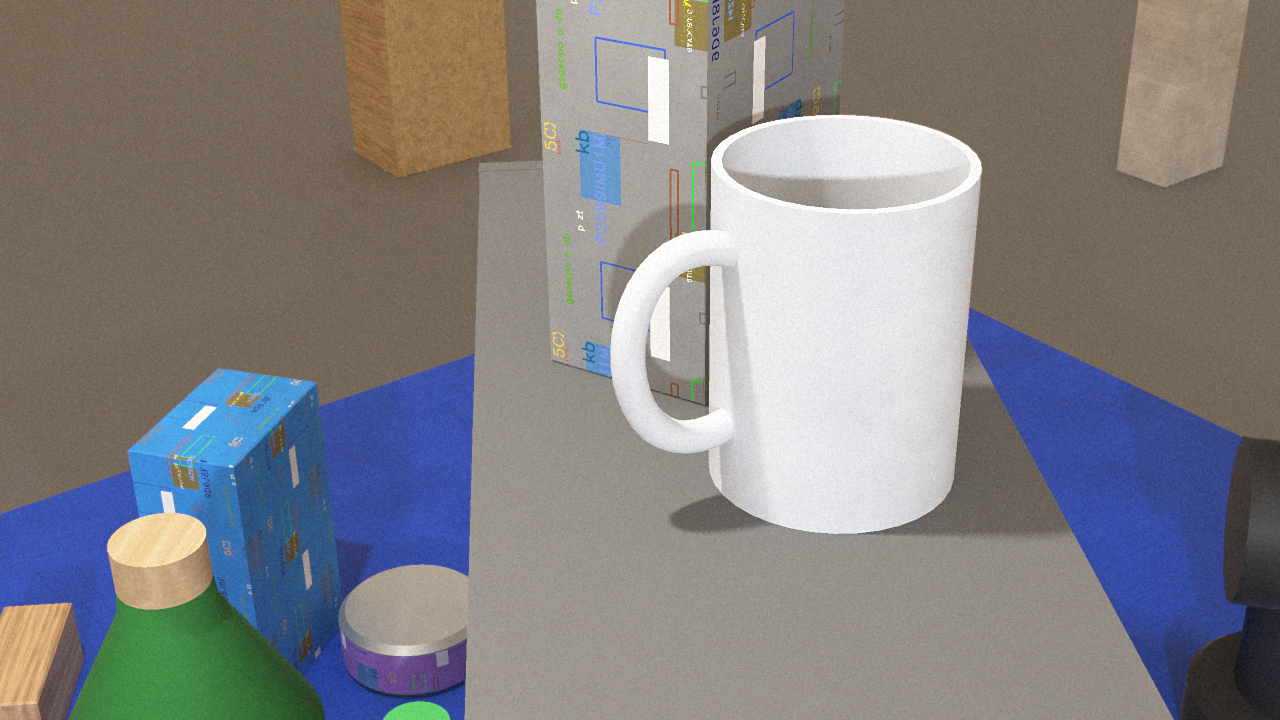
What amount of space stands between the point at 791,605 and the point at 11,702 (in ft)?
1.831

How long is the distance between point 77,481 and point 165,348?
0.427 metres

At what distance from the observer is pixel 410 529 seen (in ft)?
3.548

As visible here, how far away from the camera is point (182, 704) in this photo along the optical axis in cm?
52.1

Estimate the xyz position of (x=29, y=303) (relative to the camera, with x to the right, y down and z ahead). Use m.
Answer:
(-1.109, -0.103, 3.036)

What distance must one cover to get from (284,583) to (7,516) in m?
0.292

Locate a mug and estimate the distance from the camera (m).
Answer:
[822,321], 0.462 m

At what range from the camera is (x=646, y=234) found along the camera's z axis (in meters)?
0.545

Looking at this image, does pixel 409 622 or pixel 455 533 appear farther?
pixel 455 533

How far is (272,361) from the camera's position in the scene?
111.30 inches

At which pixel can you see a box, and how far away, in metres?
[253, 501], 0.866 metres

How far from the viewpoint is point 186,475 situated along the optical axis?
853 mm

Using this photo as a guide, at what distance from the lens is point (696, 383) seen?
1.834ft

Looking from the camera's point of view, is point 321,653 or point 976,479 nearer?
point 976,479

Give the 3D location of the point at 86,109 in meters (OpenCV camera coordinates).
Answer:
(-1.311, -0.593, 3.959)

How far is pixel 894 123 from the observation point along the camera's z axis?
19.93 inches

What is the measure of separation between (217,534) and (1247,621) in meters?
0.534

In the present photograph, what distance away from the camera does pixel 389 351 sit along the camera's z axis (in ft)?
9.364

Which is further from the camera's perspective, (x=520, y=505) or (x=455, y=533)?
(x=455, y=533)
